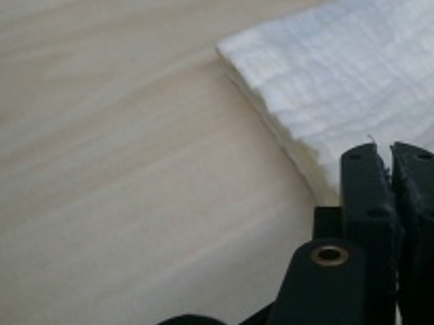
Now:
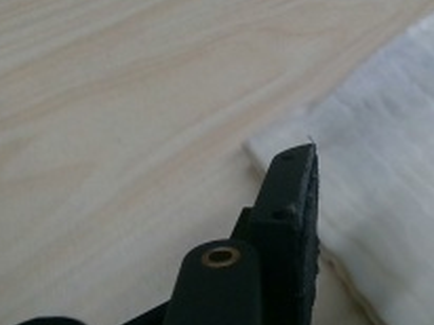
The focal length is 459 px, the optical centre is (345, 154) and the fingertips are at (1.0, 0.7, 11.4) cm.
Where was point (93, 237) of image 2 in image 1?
[107, 121]
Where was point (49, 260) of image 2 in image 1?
[73, 133]
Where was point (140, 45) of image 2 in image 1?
out of view
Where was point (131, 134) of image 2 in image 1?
[144, 56]
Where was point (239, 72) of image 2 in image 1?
[231, 21]
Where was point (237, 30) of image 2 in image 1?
out of view
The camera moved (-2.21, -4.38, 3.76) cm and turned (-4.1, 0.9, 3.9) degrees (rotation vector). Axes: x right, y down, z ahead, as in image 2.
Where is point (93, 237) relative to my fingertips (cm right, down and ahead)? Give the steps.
In image 1: (107, 121)
Lens distortion: small
Without the rotation = (107, 121) rotated by (4.1, -0.9, -3.9) degrees = (93, 104)
Parallax in y = 104 − 237 = -133 px
Pixels from centre = 104 − 154 = -50 px
Depth = (focal length × move down − pixels from centre × move ahead) ÷ parallax = (459 × (-4.38) − (-50) × 3.76) ÷ (-133) = (-2010.42 − (-188)) ÷ (-133) = -1822.42 ÷ (-133) = 13.7 cm
Right of the camera = (x − centre x) × depth ÷ focal length = (93 − 345) × 13.7 ÷ 459 = -7.5 cm
Down from the camera = (y − centre y) × depth ÷ focal length = (237 − 154) × 13.7 ÷ 459 = 2.5 cm
From the fingertips = (right, down, depth) − fingertips = (-7.5, 2.5, 13.7) − (1.0, 0.7, 11.4) = (-8.5, 1.8, 2.3) cm
Between the fingers? no
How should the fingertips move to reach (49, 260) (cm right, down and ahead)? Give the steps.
In image 1: (73, 133)
Lens distortion: small
Without the rotation = (73, 133) rotated by (4.1, -0.9, -3.9) degrees = (60, 119)
Parallax in y = 119 − 260 = -141 px
Pixels from centre = 119 − 154 = -35 px
Depth = (focal length × move down − pixels from centre × move ahead) ÷ parallax = (459 × (-4.38) − (-35) × 3.76) ÷ (-141) = (-2010.42 − (-131.6)) ÷ (-141) = -1878.82 ÷ (-141) = 13.3 cm
Right of the camera = (x − centre x) × depth ÷ focal length = (49 − 345) × 13.3 ÷ 459 = -8.6 cm
Down from the camera = (y − centre y) × depth ÷ focal length = (260 − 154) × 13.3 ÷ 459 = 3.1 cm
From the fingertips = (right, down, depth) − fingertips = (-8.6, 3.1, 13.3) − (1.0, 0.7, 11.4) = (-9.6, 2.4, 1.9) cm
Between the fingers? no
